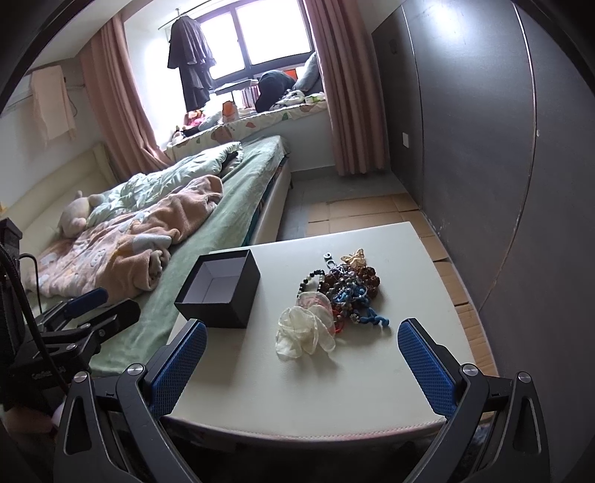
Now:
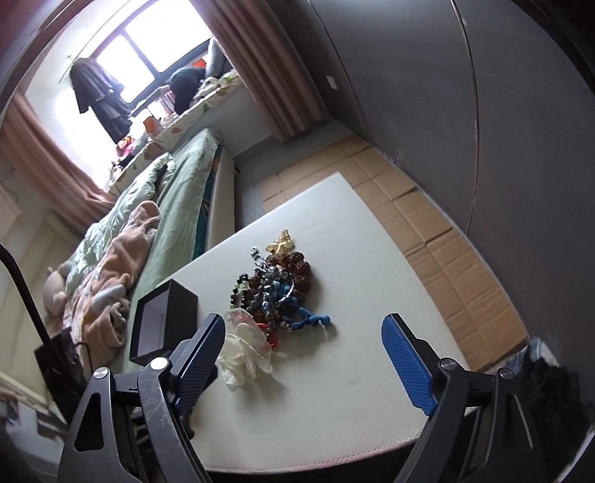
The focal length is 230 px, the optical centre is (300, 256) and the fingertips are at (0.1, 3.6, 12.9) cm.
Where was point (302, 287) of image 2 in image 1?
[371, 294]
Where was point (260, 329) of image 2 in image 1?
[332, 315]
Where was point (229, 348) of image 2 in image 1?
[297, 323]
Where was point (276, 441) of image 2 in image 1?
[318, 411]
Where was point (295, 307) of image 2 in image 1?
[364, 306]
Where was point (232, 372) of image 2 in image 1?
[292, 344]
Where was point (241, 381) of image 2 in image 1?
[299, 354]
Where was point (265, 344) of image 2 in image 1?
[332, 328]
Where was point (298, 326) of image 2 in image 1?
[364, 321]
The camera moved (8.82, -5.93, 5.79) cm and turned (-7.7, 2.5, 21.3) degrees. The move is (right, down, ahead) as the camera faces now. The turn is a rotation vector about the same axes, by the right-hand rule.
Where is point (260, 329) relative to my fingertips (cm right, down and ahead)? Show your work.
In image 1: (332, 315)
Lens distortion: small
Without the rotation = (332, 315) rotated by (7.7, -2.5, -21.3) degrees = (335, 270)
Disparity in x = 335 - 260 = 75 px
Pixels from centre = 335 - 300 = 35 px
Depth = (focal length · move right - pixels from centre · move ahead) / disparity = (230 · 8.82 - 35 · 5.79) / 75 = (2028.6 - 202.65) / 75 = 1825.95 / 75 = 24.3 cm
Right of the camera ≈ -4.4 cm
Down from the camera ≈ 8.2 cm
Offset = (right, down, depth) - fingertips = (-4.4, 8.2, 24.3) - (0.1, 3.6, 12.9) = (-4.5, 4.6, 11.4) cm
Would the fingertips close on that exact spot? no
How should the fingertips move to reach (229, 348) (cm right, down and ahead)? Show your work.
In image 1: (297, 323)
Lens distortion: too large to triangulate
Estimated depth ≈ 22.7 cm
Right of the camera ≈ -7.8 cm
Down from the camera ≈ 10.0 cm
Offset = (right, down, depth) - fingertips = (-7.8, 10.0, 22.7) - (0.1, 3.6, 12.9) = (-7.9, 6.4, 9.8) cm
Would the fingertips close on that exact spot? no
